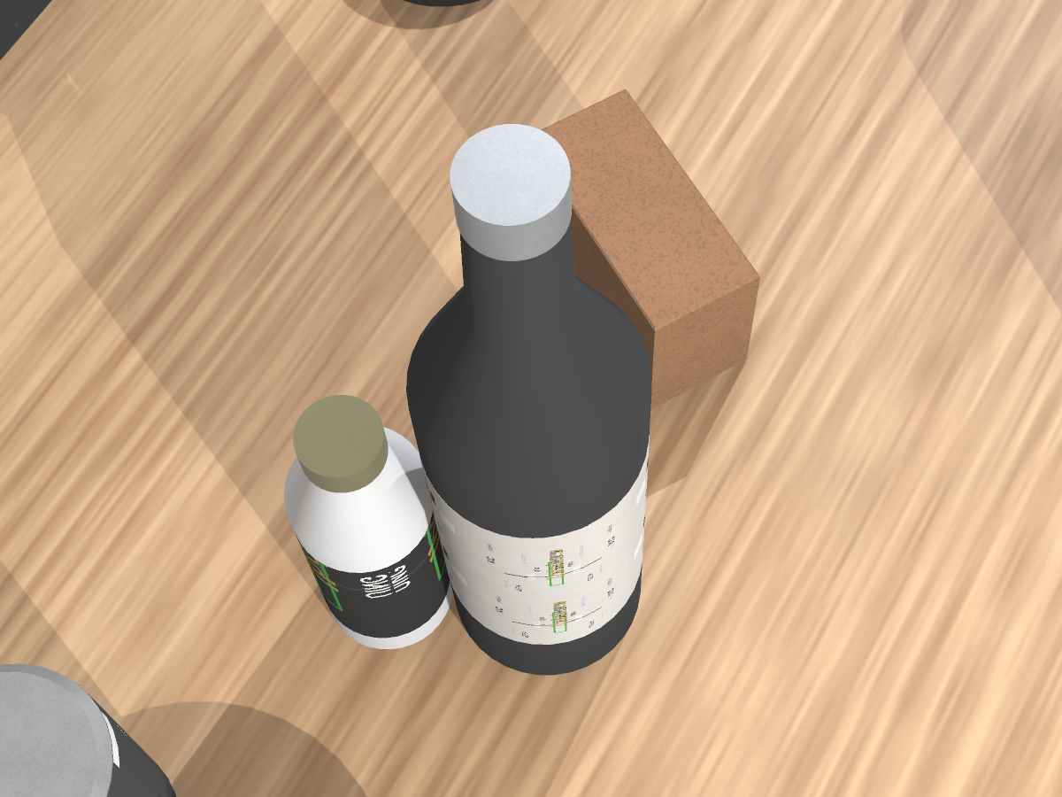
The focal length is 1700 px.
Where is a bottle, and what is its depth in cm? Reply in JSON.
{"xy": [532, 420], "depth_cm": 48.8}
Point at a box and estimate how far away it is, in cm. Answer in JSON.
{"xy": [655, 246], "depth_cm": 67.5}
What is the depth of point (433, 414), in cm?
50.7
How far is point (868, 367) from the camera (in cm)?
72.9
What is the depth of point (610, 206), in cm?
68.4
